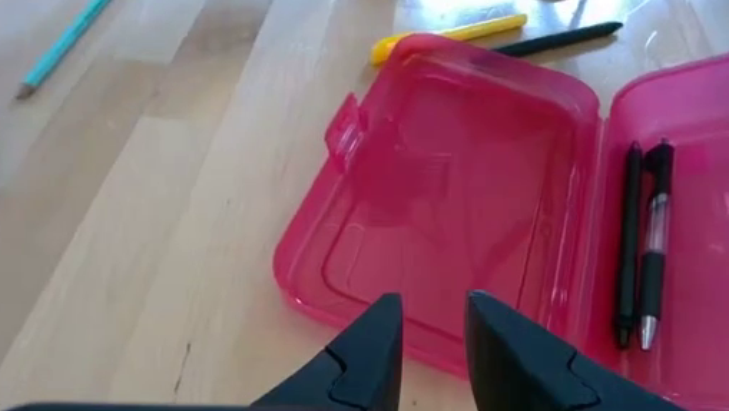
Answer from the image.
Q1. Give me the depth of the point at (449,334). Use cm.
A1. Approximately 21.6 centimetres

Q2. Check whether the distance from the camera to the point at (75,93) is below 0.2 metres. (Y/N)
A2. N

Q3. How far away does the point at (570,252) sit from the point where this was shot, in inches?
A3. Approximately 9.8 inches

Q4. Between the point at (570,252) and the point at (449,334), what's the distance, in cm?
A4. Approximately 8.6 centimetres

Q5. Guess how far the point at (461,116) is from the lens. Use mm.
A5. Approximately 307 millimetres

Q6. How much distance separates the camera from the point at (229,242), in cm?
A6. Approximately 23.8 centimetres

